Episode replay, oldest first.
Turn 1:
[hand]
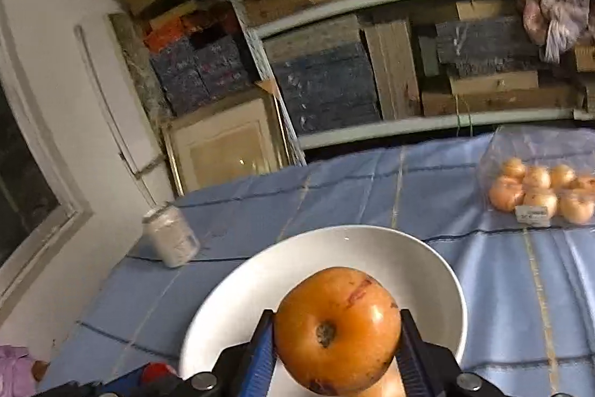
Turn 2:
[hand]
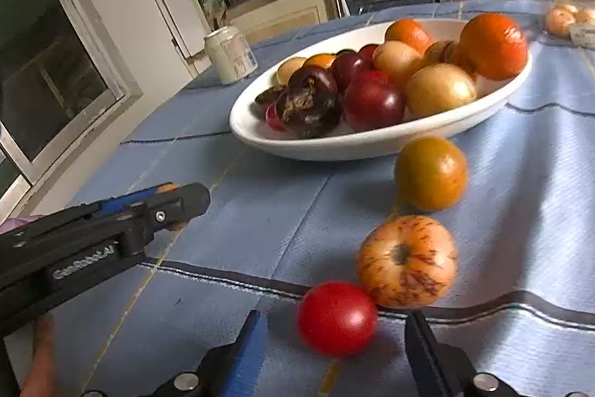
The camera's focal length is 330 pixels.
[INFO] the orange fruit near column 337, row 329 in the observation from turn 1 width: 2 inches
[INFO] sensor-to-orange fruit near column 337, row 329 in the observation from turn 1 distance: 4 inches
